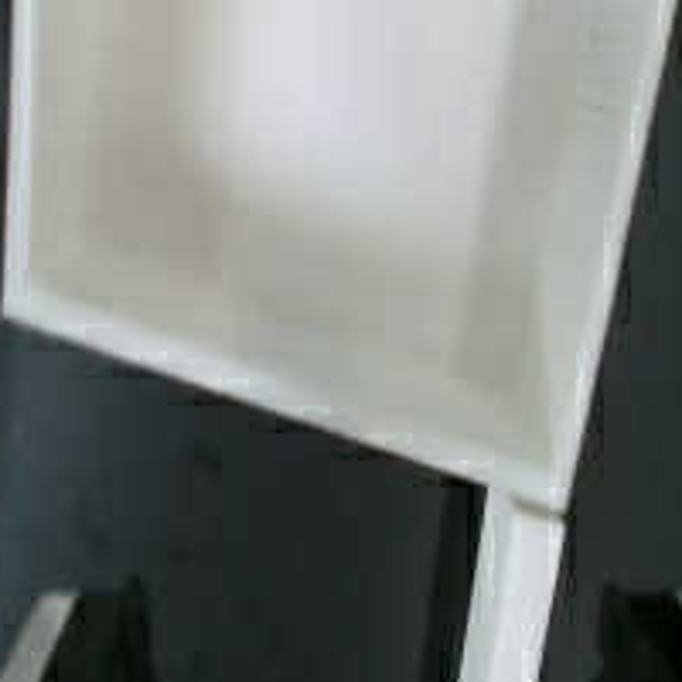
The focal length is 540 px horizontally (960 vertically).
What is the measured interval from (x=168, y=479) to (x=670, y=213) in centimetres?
22.7

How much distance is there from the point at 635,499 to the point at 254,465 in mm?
176

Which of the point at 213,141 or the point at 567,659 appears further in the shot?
the point at 567,659

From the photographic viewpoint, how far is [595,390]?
0.793ft

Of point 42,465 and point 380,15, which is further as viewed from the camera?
point 42,465

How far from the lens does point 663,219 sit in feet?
0.757

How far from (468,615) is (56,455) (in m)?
0.193

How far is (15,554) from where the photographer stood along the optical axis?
24.5cm

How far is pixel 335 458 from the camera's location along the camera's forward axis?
243mm

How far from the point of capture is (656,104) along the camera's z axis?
223 mm

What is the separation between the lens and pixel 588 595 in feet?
0.848

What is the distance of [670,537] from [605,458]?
4.1cm

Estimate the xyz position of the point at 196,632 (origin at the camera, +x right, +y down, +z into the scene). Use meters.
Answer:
(-0.069, 0.078, 0.254)

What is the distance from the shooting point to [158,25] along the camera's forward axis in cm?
21.0

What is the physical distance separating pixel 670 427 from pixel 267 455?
182 mm

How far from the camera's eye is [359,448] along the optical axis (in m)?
0.243

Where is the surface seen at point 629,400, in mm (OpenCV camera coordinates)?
(129, 15, 244)

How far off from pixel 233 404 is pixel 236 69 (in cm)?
8.0

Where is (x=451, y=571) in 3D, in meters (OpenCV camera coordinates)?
(0.052, 0.061, 0.254)

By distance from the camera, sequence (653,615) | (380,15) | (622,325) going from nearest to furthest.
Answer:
(653,615)
(380,15)
(622,325)

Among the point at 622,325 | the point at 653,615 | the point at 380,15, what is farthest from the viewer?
the point at 622,325

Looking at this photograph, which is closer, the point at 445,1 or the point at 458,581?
the point at 445,1

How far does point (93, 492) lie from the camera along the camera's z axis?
0.242m
